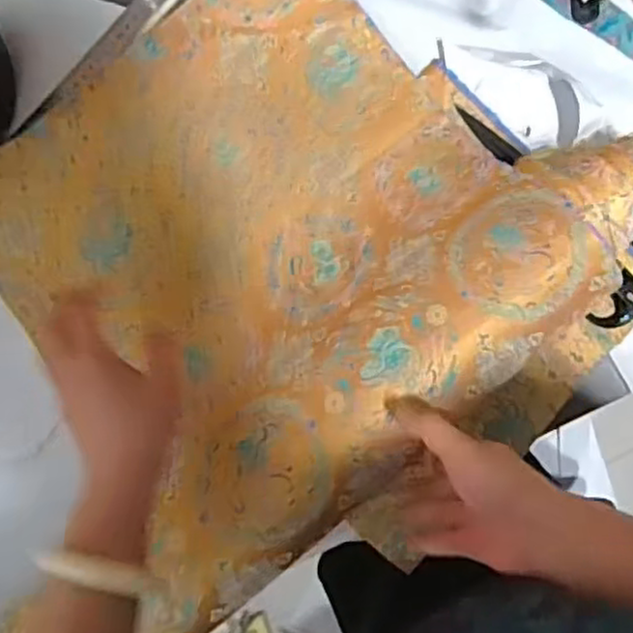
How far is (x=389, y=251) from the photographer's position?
592 millimetres

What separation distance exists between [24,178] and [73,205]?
0.164ft

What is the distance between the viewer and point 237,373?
607 millimetres

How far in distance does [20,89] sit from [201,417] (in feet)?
1.120

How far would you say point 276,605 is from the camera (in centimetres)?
130.7

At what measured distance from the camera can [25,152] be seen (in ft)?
2.167

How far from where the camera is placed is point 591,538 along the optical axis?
42.7cm

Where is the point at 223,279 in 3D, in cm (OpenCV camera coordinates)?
(-7.9, -3.5, 64.3)

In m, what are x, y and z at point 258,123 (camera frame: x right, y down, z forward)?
(-0.051, -0.176, 0.641)

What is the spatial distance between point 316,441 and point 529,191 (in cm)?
24.7

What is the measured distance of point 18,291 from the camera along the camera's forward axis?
2.140ft

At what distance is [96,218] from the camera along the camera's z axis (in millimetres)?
654

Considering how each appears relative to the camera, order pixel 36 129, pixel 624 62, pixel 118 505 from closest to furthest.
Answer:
pixel 118 505 < pixel 624 62 < pixel 36 129

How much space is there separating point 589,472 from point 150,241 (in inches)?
36.78

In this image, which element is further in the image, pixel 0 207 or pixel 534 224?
pixel 0 207

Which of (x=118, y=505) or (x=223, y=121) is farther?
(x=223, y=121)

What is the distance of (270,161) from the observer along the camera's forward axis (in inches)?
25.26

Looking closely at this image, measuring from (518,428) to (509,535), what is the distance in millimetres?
171

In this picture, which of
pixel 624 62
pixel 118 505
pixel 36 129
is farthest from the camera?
pixel 36 129

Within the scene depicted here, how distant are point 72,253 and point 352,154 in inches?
10.16

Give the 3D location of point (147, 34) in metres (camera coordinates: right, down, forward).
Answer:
(-0.152, -0.257, 0.647)

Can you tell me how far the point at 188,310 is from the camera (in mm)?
642
